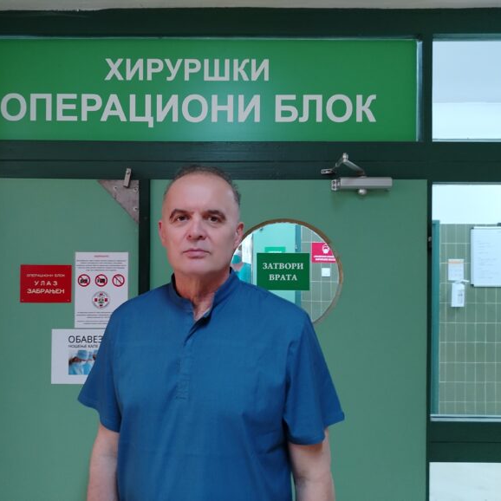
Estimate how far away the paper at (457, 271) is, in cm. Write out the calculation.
Opposite edges: (456, 258), (456, 281)
Physical size ≈ 22.9 cm
Size in the image = 281 - 258 = 23 px
Focal length ≈ 460 px
Depth = focal length × physical size / size in the image = 460 × 22.9 / 23 = 458.0 cm
